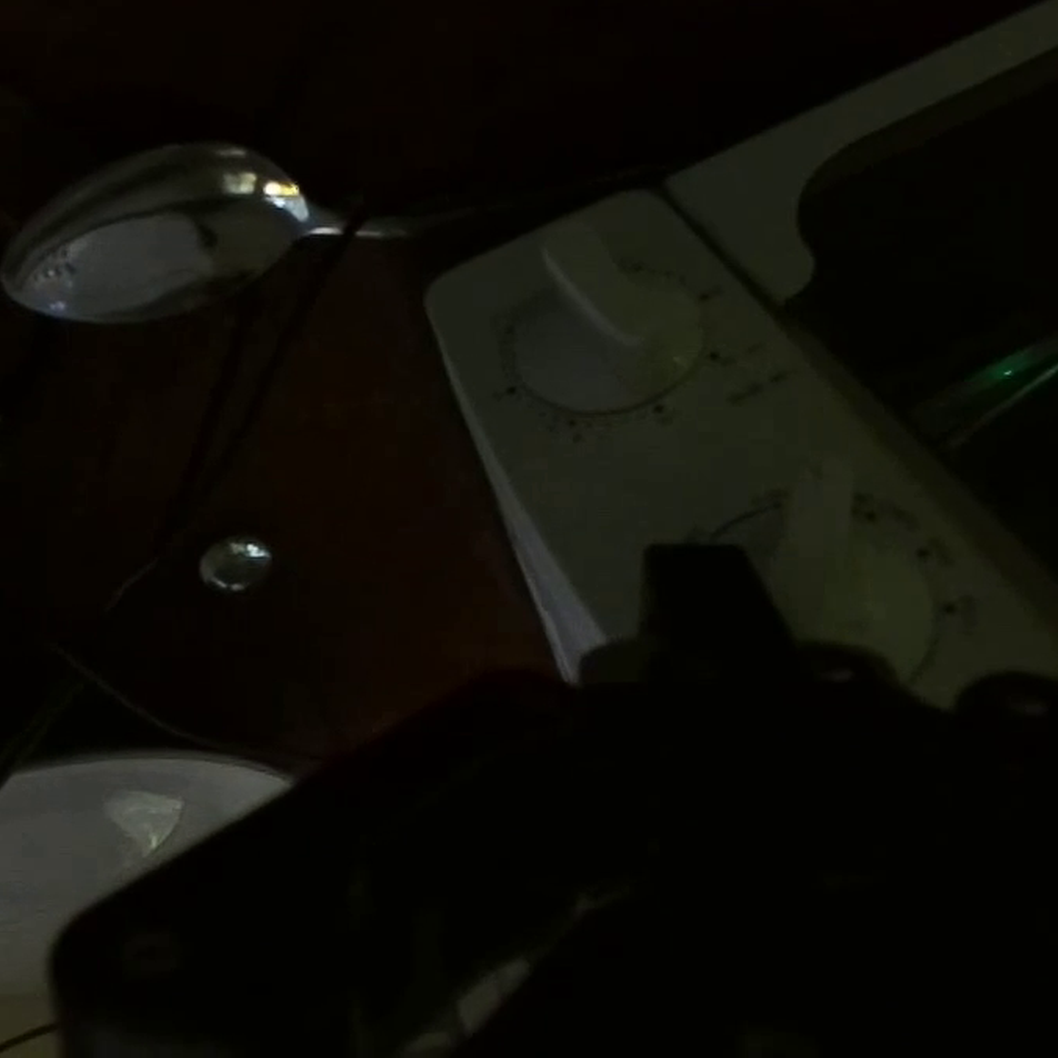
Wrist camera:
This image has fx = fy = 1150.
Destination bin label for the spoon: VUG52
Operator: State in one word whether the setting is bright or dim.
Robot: Dim
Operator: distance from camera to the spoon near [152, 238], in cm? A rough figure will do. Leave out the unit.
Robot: 23
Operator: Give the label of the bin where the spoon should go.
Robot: Bin VUG52
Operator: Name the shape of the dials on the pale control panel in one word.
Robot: Round
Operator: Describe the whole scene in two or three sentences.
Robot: The scene is very dark, with a shiny metal spoon at the upper left on a dark reddish-brown surface. A pale control panel with two dials runs along the right, and part of a pale, rounded object shows at the lower left. A large black shape, likely part of the gripper, fills much of the bottom.
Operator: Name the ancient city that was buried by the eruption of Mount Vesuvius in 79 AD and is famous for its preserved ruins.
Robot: The city was Pompeii.
